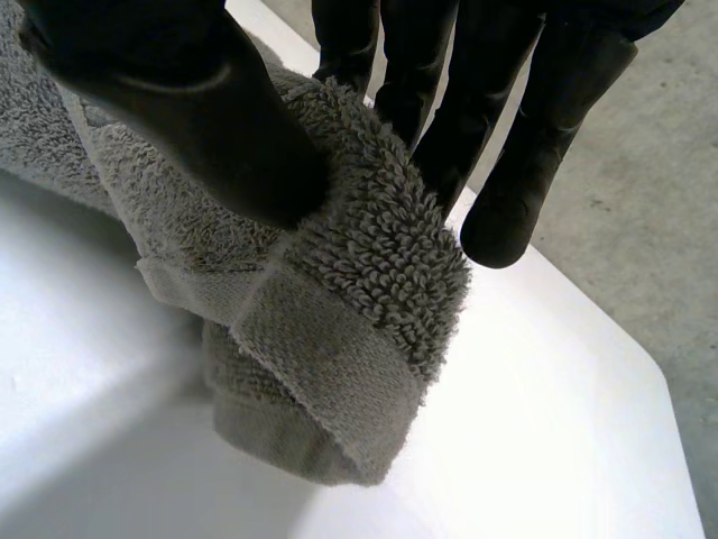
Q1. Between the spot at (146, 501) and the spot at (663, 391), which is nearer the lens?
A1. The spot at (146, 501)

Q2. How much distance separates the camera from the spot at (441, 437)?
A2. 0.285 metres

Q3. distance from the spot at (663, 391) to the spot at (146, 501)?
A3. 0.641 metres

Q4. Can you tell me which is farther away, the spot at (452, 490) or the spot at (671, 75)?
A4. The spot at (671, 75)

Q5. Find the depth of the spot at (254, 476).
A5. 0.203 metres

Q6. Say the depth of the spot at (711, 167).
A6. 0.556 metres

